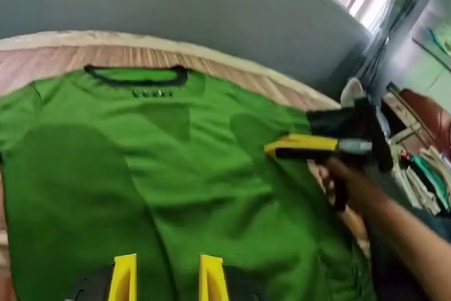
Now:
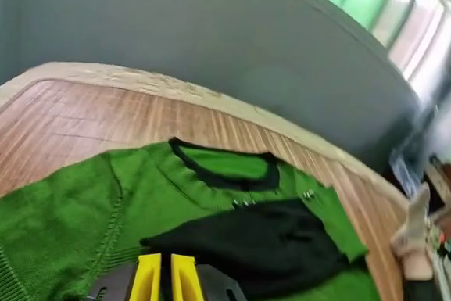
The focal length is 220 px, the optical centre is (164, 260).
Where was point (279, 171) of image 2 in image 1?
[188, 76]
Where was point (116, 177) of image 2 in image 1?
[38, 91]
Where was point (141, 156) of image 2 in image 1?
[59, 79]
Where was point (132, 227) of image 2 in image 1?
[47, 116]
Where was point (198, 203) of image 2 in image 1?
[102, 98]
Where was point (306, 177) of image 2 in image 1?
[218, 80]
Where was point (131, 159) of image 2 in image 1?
[51, 82]
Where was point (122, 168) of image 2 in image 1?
[43, 87]
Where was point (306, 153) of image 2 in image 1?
[228, 69]
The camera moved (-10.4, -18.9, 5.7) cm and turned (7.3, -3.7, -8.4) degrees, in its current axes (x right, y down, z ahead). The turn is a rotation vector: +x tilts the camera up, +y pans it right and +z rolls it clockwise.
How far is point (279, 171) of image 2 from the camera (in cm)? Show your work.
Same point in image 1: (188, 76)
Lens distortion: too large to triangulate
Estimated depth ≈ 42.8 cm
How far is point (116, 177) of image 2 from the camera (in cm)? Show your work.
Same point in image 1: (38, 91)
Lens distortion: too large to triangulate
Estimated depth ≈ 30.7 cm
